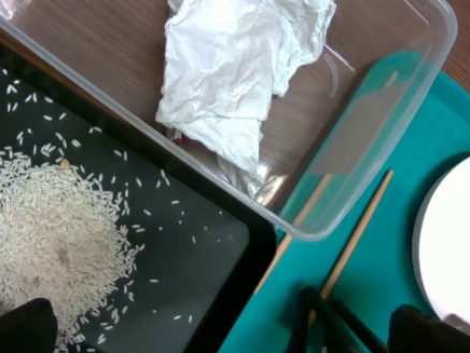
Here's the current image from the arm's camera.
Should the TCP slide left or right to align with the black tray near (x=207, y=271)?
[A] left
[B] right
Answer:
[A] left
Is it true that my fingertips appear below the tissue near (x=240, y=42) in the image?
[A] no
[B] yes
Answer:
[B] yes
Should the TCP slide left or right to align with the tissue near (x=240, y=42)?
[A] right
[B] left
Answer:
[A] right
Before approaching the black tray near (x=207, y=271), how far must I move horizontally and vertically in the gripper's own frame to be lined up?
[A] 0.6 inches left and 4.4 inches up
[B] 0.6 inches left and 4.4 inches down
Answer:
[B] 0.6 inches left and 4.4 inches down
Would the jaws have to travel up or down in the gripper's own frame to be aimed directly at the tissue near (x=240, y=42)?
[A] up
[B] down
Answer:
[A] up
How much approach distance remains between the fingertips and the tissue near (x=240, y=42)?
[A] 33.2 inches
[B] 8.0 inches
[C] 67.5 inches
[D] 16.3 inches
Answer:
[B] 8.0 inches
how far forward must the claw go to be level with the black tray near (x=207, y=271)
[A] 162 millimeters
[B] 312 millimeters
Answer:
[A] 162 millimeters
